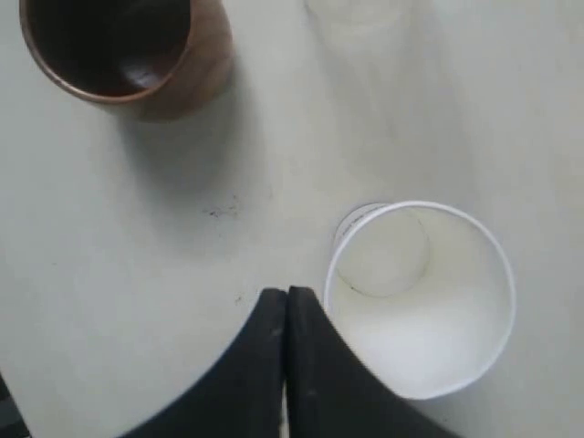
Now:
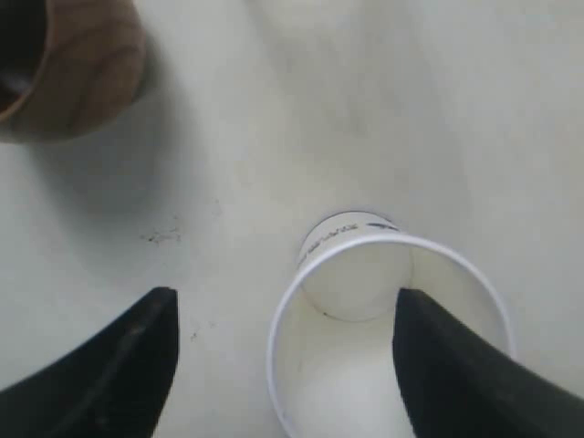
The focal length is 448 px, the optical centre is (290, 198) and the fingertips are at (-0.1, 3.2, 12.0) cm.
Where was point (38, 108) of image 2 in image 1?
[170, 90]
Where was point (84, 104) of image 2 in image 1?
[193, 94]
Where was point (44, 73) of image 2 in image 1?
[182, 63]
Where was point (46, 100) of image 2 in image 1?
[176, 85]
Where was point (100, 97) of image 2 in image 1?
[205, 87]
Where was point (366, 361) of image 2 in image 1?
[390, 326]
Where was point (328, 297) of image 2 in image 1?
[358, 272]
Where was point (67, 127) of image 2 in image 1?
[179, 108]
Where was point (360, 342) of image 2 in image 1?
[384, 311]
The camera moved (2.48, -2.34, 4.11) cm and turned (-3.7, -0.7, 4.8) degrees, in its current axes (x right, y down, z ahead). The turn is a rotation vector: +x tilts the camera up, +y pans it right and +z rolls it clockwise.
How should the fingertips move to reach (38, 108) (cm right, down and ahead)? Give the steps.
Match in image 1: (170, 90)
Lens distortion: small
Corrected for the turn = (170, 90) rotated by (3.7, 0.7, -4.8) degrees = (164, 70)
Shift in x = 164 - 38 = 126 px
Pixels from centre = 164 - 290 = -126 px
Depth = (focal length * move right - pixels from centre * move ahead) / shift = (448 * 2.48 - (-126) * 4.11) / 126 = (1111.04 - (-517.86)) / 126 = 1628.9 / 126 = 12.9 cm
Right of the camera = (x - centre x) * depth / focal length = (38 - 290) * 12.9 / 448 = -7.3 cm
Down from the camera = (y - centre y) * depth / focal length = (108 - 198) * 12.9 / 448 = -2.6 cm
From the fingertips = (right, down, depth) - fingertips = (-7.3, -2.6, 12.9) - (-0.1, 3.2, 12.0) = (-7.2, -5.8, 0.9) cm
Between the fingers? no
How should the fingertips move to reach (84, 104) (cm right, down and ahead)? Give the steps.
Match in image 1: (193, 94)
Lens distortion: small
Corrected for the turn = (193, 94) rotated by (3.7, 0.7, -4.8) degrees = (187, 72)
Shift in x = 187 - 84 = 103 px
Pixels from centre = 187 - 290 = -103 px
Depth = (focal length * move right - pixels from centre * move ahead) / shift = (448 * 2.48 - (-103) * 4.11) / 103 = (1111.04 - (-423.33)) / 103 = 1534.37 / 103 = 14.9 cm
Right of the camera = (x - centre x) * depth / focal length = (84 - 290) * 14.9 / 448 = -6.9 cm
Down from the camera = (y - centre y) * depth / focal length = (104 - 198) * 14.9 / 448 = -3.1 cm
From the fingertips = (right, down, depth) - fingertips = (-6.9, -3.1, 14.9) - (-0.1, 3.2, 12.0) = (-6.8, -6.3, 2.9) cm
Between the fingers? no
